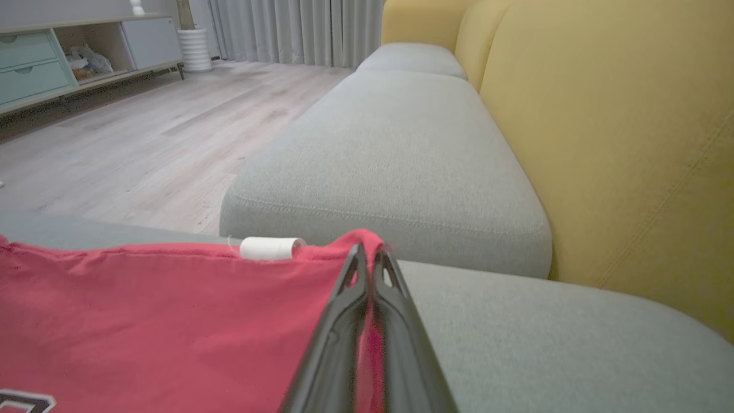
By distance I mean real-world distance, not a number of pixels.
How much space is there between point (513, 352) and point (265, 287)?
195 millimetres

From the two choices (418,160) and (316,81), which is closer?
(418,160)

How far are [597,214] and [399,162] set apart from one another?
302mm

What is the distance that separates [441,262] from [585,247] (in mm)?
205

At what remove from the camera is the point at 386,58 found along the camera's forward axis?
1537mm

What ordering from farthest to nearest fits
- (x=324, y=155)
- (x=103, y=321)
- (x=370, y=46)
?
1. (x=370, y=46)
2. (x=324, y=155)
3. (x=103, y=321)

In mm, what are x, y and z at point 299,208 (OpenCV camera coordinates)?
(-106, -32, 438)

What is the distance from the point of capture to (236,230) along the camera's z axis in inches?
18.04

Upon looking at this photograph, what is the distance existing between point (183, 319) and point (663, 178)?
0.47 meters

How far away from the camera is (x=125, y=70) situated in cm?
198.8

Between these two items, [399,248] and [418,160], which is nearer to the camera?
[399,248]

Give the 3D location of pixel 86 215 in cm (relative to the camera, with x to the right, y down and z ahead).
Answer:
(-95.2, -4.6, 92.0)

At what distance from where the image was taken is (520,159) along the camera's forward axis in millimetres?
641

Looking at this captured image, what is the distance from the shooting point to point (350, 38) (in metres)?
2.99

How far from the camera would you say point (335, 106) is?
73.7 centimetres

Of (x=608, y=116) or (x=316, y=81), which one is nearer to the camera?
(x=608, y=116)

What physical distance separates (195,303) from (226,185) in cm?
107.6

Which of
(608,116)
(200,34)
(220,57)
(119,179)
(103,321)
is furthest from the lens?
(220,57)

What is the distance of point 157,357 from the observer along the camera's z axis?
15.8 centimetres

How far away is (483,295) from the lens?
27.5 cm

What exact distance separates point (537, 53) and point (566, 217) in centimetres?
47.3

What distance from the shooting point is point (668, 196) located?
298 millimetres

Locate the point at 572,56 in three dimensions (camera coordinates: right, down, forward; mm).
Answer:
(375, -316, 501)
